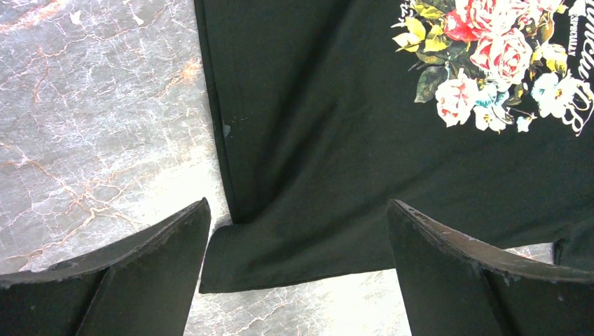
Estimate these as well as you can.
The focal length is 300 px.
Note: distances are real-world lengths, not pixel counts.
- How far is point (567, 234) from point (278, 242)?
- Somewhere around 372 mm.
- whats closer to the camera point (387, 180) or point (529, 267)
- Point (529, 267), I think.
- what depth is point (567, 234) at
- It's 383 mm away.
